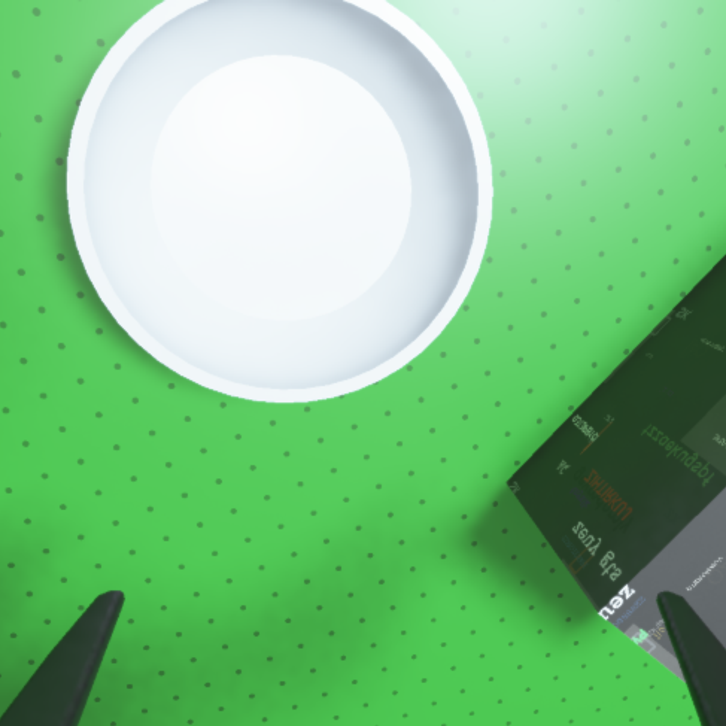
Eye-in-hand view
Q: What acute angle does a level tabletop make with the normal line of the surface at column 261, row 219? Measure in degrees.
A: 90 degrees
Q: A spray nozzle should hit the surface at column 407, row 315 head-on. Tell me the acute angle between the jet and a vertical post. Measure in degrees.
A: 62 degrees
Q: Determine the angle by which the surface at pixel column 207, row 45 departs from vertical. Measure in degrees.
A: 38 degrees
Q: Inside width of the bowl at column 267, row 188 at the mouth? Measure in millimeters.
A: 92 mm
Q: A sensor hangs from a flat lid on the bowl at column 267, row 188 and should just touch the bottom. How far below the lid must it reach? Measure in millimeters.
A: 22 mm
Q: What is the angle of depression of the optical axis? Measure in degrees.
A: 71 degrees
